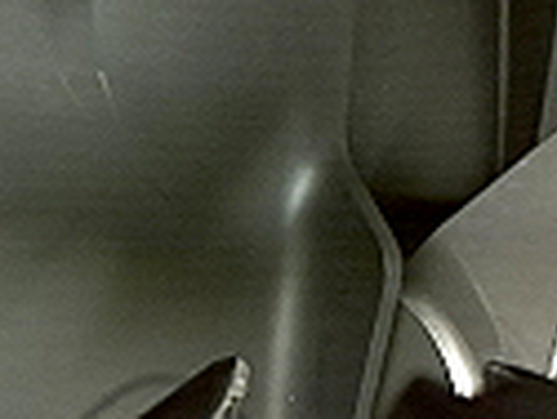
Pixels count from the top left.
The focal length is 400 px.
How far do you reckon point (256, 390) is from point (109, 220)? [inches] 4.5
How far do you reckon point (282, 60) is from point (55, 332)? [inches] 5.8
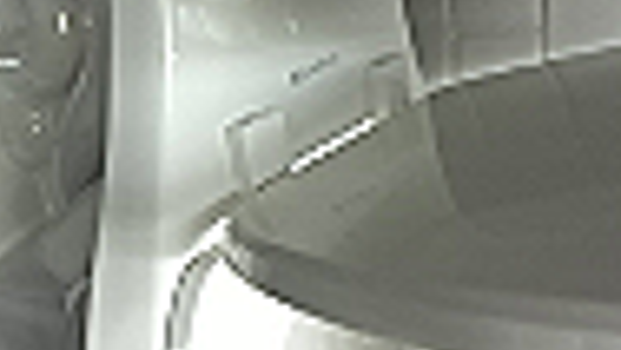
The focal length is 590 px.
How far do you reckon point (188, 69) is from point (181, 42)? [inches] 0.5
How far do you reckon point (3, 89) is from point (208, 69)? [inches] 15.3
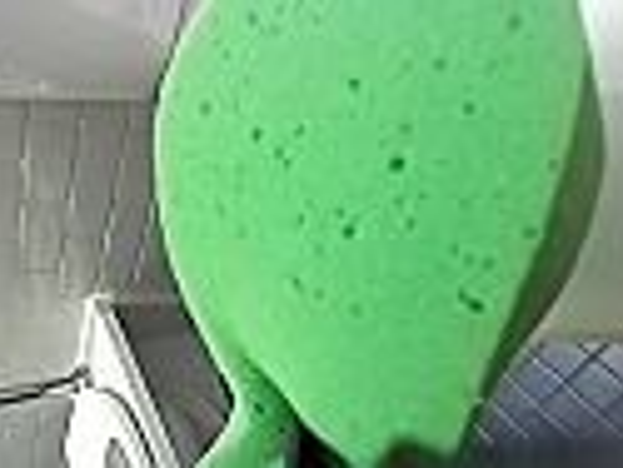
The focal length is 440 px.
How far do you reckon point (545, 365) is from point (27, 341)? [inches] 37.9
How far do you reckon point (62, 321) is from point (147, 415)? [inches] 13.0
